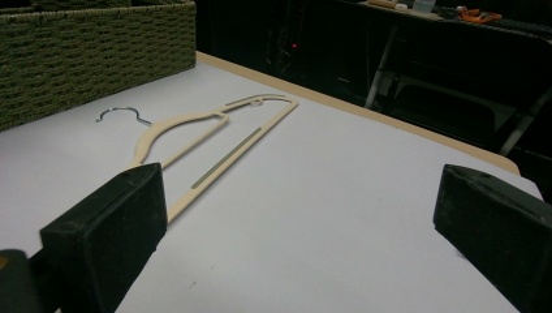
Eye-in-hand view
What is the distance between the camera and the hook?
40.9 centimeters
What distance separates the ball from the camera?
not in this picture
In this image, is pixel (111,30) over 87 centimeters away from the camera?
no
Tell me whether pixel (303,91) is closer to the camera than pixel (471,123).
yes
